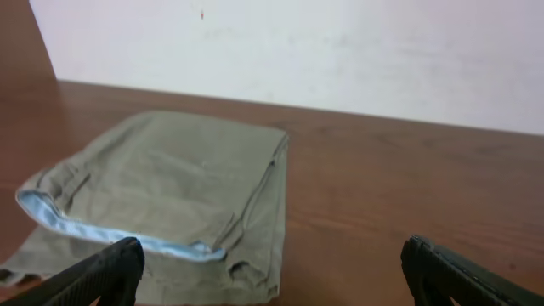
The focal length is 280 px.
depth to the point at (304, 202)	35.5cm
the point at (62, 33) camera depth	58.2cm
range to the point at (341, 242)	30.6cm
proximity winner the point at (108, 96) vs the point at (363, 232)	The point at (363, 232)
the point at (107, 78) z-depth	62.5cm
